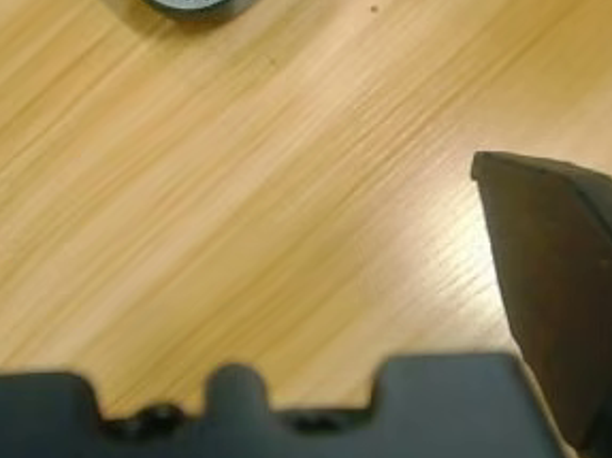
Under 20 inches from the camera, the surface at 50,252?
yes

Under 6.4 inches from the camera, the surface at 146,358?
no

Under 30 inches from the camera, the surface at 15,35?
yes

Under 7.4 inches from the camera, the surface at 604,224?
yes

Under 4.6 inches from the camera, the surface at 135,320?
no

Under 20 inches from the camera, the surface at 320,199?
yes

